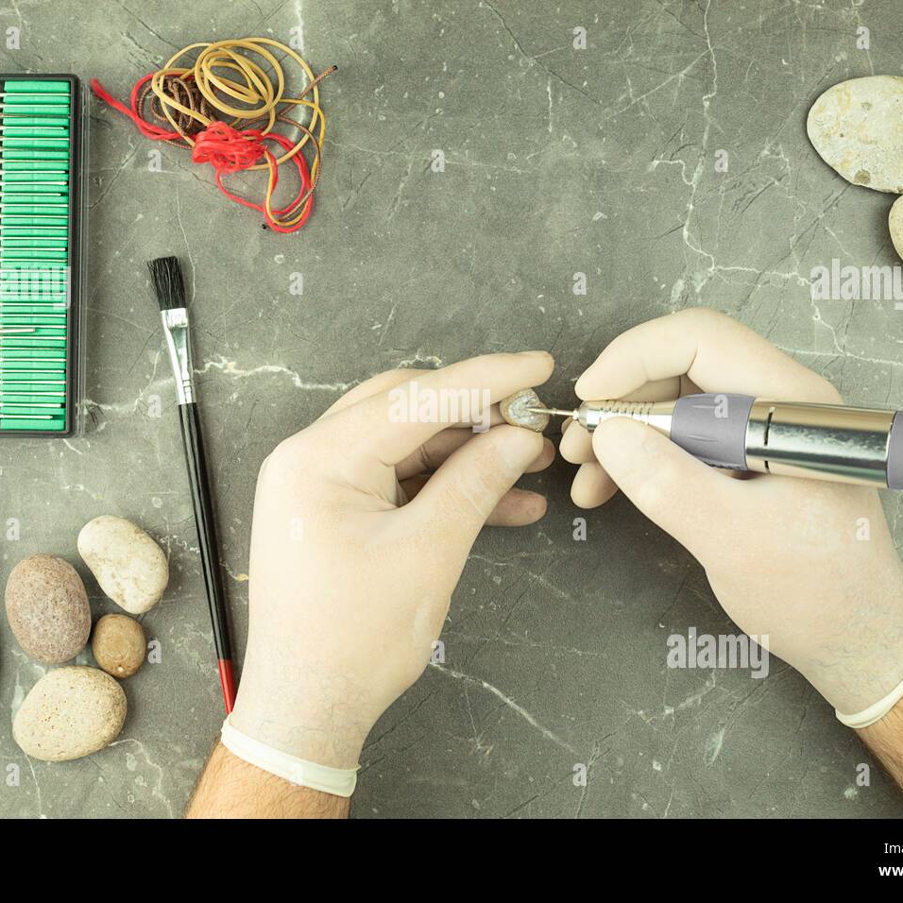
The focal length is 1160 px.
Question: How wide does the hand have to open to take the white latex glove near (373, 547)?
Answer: 7.9 cm.

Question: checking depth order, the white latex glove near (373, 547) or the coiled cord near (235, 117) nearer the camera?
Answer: The white latex glove.

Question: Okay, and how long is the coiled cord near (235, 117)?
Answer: 9.7 cm.

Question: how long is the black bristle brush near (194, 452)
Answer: 18.2 cm.

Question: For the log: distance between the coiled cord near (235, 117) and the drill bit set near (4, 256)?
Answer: 10.8 cm.

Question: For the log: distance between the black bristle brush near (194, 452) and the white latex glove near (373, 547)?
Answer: 9.9 cm.

